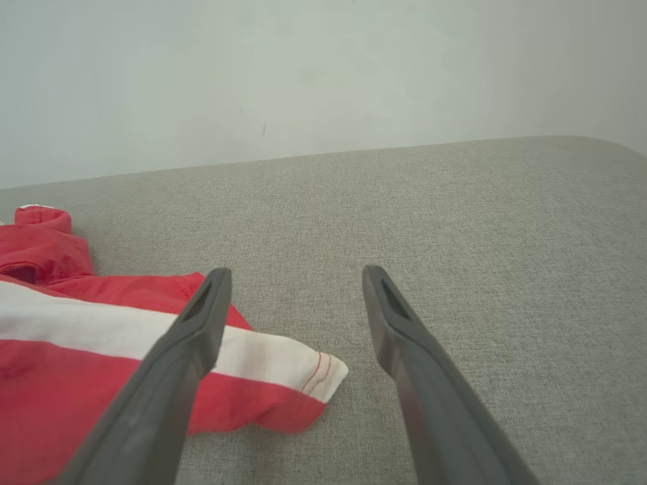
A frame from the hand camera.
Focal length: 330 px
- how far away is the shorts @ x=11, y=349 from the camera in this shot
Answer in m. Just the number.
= 0.145
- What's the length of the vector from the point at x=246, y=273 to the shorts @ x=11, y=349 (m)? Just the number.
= 0.132
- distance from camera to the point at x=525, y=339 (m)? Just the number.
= 0.178
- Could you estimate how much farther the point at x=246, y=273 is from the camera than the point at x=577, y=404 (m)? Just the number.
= 0.083
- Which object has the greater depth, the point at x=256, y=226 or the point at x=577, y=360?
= point at x=256, y=226
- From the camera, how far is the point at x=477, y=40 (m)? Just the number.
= 0.531
